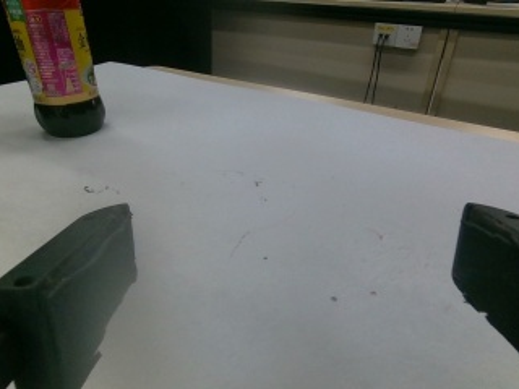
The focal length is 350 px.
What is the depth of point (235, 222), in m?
0.24
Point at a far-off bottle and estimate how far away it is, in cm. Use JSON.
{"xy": [57, 60], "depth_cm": 32.2}
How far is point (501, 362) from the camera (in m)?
0.15
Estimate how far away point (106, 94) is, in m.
0.48
